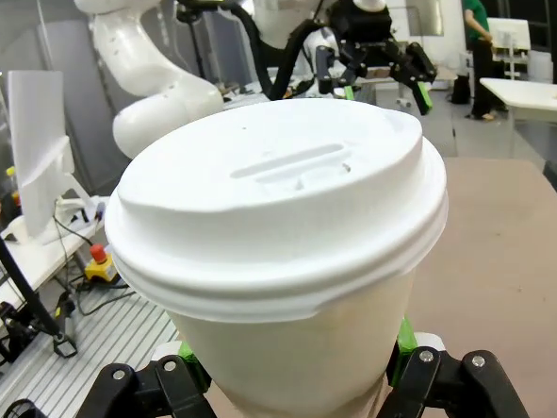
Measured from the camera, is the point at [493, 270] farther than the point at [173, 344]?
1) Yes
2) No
1
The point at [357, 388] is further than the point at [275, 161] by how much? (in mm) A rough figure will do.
22mm
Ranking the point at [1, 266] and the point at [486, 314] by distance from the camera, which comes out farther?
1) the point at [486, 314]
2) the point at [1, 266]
2
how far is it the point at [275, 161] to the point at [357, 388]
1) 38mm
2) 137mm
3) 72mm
3
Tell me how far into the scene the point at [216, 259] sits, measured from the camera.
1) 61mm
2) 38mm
1
